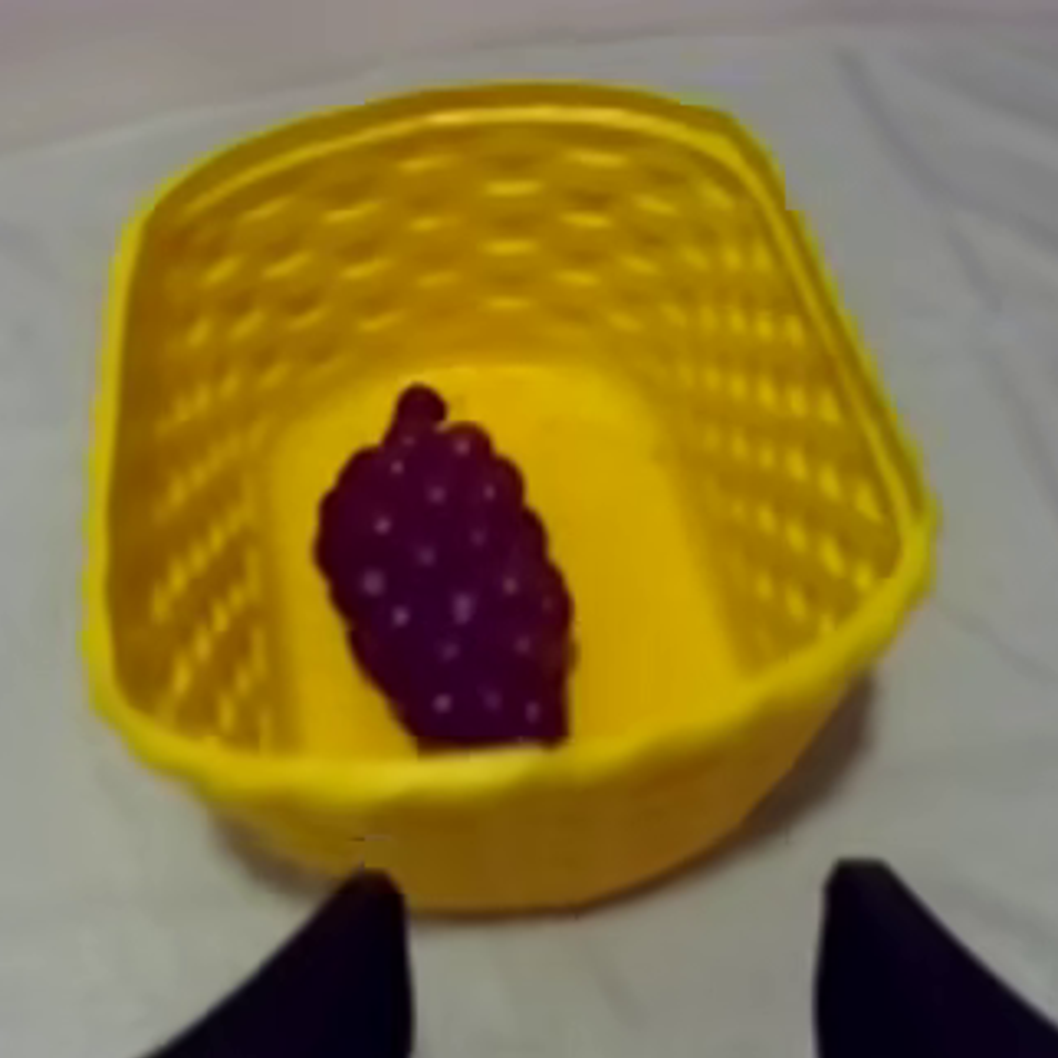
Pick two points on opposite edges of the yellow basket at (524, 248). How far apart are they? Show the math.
True span: about 18.1 cm
Edges: (90, 497), (928, 497)
Span in the image = 928 - 90 = 838 px
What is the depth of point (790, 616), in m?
0.338
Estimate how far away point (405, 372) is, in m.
0.412
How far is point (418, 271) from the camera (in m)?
0.388
